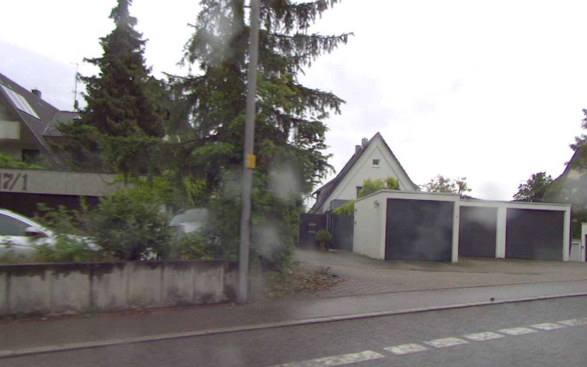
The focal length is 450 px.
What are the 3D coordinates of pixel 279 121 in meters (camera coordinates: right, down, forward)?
(-0.35, -1.37, 10.61)

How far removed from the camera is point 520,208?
67.5 ft

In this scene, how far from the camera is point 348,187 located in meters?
35.9

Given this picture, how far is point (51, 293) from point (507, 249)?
19.5m

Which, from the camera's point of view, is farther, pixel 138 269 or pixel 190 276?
pixel 190 276

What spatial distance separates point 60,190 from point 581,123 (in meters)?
38.4

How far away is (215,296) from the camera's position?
6970 mm

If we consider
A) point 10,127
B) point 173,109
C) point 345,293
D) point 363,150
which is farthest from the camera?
point 363,150

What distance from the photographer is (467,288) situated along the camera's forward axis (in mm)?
9040

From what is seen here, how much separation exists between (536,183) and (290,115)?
131ft

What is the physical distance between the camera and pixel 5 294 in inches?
213

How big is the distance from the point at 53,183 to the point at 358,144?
30602mm

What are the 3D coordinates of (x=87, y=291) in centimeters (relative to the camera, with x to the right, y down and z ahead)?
(-285, 143, 599)

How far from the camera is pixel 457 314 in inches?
271

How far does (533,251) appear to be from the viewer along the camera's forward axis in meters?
20.5

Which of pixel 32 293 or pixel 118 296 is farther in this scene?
pixel 118 296

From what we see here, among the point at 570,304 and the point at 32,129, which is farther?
the point at 32,129

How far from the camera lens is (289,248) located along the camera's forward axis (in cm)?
1026

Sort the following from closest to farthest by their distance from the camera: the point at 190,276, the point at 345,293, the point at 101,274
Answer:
the point at 101,274 → the point at 190,276 → the point at 345,293

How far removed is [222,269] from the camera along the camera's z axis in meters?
7.10

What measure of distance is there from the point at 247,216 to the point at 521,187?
145 feet

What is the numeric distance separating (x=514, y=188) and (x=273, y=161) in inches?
1685

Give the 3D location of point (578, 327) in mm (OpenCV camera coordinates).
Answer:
(3938, 1919, 6334)
